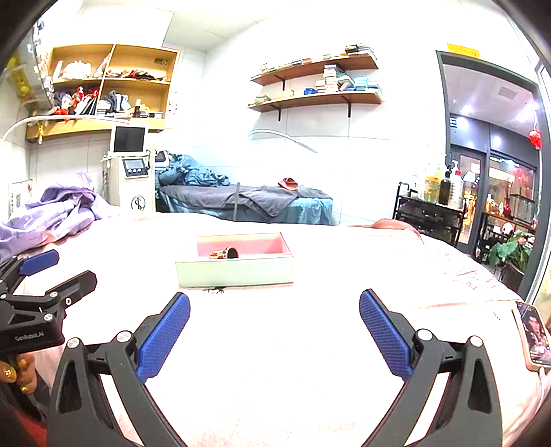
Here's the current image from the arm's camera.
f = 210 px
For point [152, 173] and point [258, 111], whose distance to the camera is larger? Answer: point [258, 111]
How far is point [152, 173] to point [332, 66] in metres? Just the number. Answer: 1.63
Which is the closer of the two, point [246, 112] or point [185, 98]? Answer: point [246, 112]
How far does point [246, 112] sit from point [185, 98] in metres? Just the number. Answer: 1.32
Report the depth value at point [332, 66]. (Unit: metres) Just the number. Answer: 1.16
